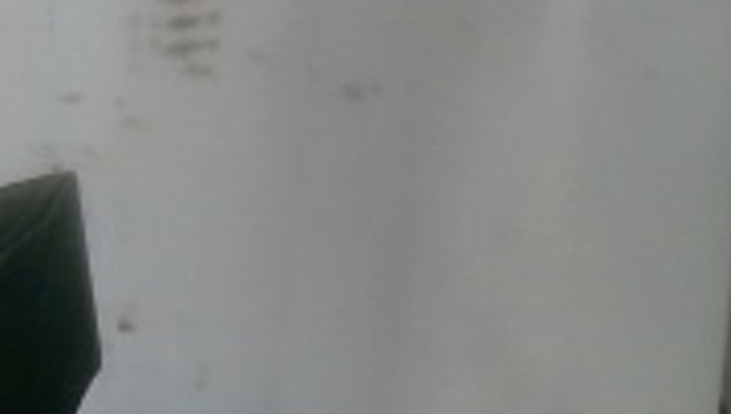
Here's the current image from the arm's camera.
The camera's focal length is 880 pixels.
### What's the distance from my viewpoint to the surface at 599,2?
~35.8 cm

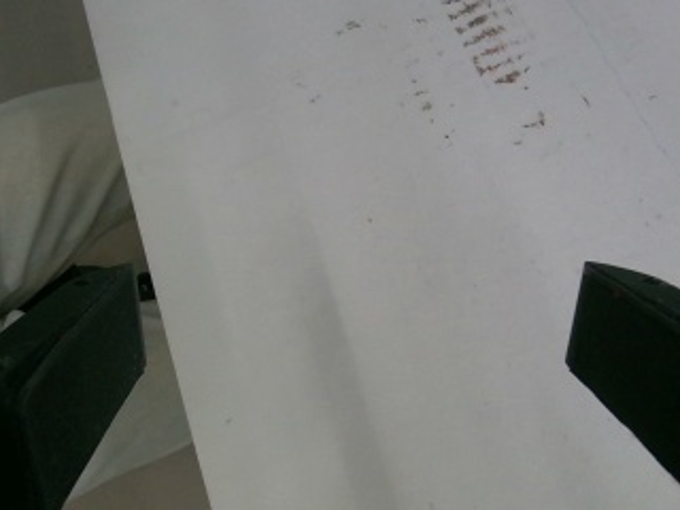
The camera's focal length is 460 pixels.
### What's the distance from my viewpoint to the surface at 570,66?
~29.0 cm

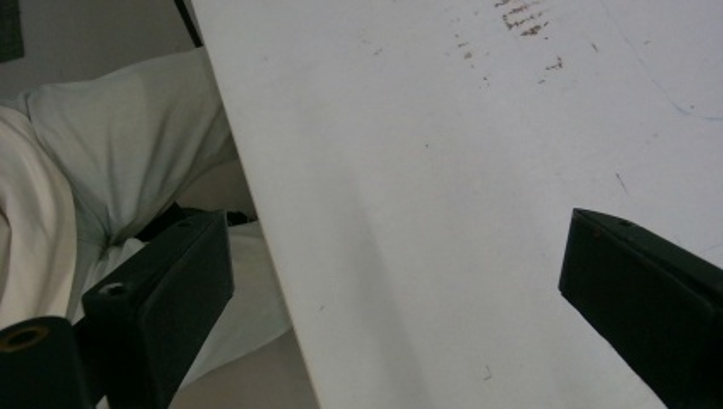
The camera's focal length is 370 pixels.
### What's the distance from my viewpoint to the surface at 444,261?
~23.6 cm

